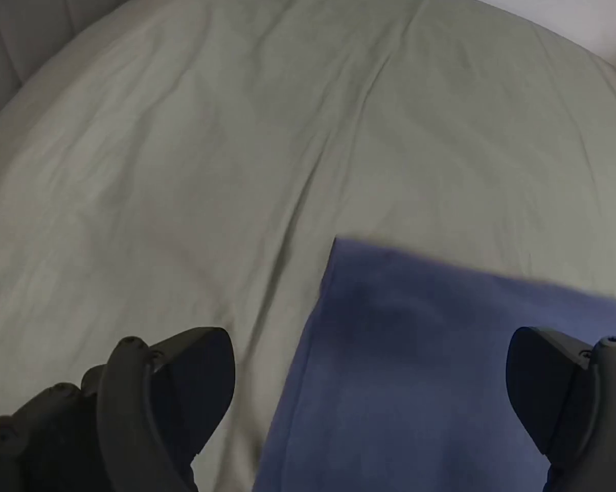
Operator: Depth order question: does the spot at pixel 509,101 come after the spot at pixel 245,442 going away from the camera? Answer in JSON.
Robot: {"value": true}
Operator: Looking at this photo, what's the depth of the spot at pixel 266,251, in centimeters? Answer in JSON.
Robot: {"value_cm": 17.8}
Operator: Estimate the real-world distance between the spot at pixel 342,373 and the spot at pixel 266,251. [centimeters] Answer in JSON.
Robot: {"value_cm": 8.3}
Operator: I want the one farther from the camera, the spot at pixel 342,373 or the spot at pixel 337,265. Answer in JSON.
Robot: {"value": "spot at pixel 337,265"}
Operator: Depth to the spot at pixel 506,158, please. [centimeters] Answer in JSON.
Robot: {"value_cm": 21.1}
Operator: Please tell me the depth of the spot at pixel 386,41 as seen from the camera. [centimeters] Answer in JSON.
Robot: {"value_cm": 29.3}
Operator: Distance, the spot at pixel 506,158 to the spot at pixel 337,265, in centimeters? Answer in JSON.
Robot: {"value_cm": 18.7}
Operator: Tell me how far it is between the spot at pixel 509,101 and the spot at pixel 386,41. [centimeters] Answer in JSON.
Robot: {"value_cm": 17.4}
